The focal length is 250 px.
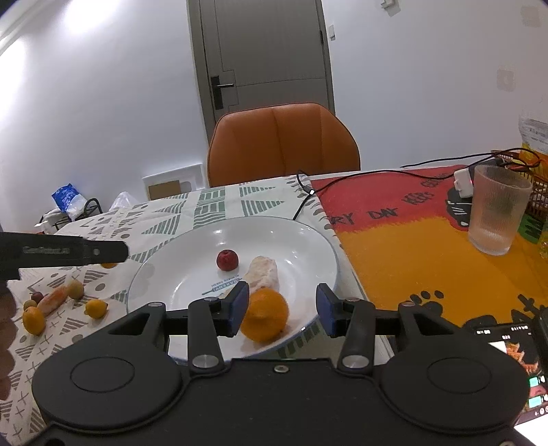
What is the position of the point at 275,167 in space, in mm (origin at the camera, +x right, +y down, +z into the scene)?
(-20, -190, 806)

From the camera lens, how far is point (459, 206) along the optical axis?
367mm

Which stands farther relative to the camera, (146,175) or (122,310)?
(146,175)

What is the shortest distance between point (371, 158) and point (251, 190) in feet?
3.201

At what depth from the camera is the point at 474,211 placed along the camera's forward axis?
0.871 feet

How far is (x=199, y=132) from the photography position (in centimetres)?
157.1

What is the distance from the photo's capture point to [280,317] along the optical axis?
0.183 meters

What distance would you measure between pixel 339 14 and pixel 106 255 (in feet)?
5.369

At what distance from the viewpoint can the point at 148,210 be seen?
1.626ft

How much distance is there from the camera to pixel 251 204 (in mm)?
444

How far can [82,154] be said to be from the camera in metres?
1.454

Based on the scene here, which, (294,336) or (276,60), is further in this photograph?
(276,60)

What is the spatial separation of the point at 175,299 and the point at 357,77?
1378 mm

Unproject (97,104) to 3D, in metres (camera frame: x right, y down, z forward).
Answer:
(-1.318, -0.875, 1.324)

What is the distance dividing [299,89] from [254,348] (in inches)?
66.69

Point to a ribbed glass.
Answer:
(497, 213)

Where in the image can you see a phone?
(526, 350)

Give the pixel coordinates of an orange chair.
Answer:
(284, 144)

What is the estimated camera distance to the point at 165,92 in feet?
4.613

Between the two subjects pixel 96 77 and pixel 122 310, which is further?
pixel 96 77
